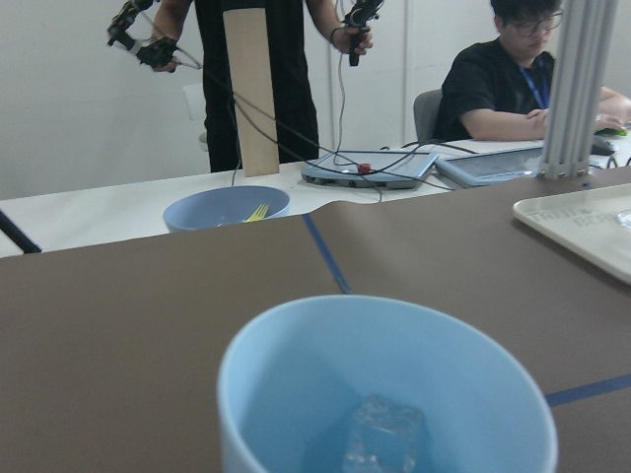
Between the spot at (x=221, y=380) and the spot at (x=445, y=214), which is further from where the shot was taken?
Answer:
the spot at (x=445, y=214)
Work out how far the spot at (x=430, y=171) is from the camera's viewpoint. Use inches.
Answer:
42.4 inches
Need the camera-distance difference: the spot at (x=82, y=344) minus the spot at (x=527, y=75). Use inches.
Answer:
-41.4 inches
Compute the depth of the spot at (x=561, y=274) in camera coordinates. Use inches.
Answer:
17.4 inches
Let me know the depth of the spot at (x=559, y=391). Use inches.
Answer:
12.1 inches
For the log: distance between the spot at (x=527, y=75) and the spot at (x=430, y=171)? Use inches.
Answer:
25.9 inches
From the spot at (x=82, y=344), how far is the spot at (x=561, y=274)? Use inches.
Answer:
17.5 inches
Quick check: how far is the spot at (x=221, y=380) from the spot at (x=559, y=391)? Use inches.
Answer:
9.9 inches
